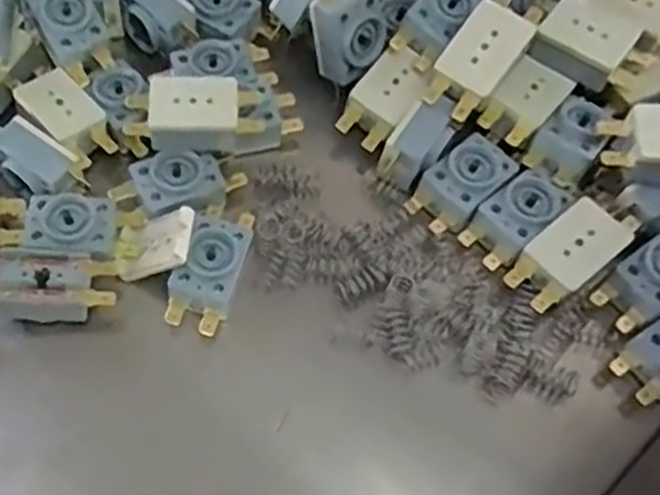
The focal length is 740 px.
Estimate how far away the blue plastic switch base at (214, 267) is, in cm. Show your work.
Edges: (244, 213), (203, 336)
True size ≈ 5.4 cm
Apparent size = √((244 − 203)² + (336 − 213)²) = 130 px
Depth = focal length × true size ÷ apparent size = 740 × 5.4 ÷ 130 = 30.7 cm
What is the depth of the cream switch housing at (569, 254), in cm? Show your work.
Edges: (532, 308), (627, 223)
True size ≈ 5.3 cm
Apparent size = √((627 − 532)² + (308 − 223)²) = 127 px
Depth = focal length × true size ÷ apparent size = 740 × 5.3 ÷ 127 = 30.9 cm
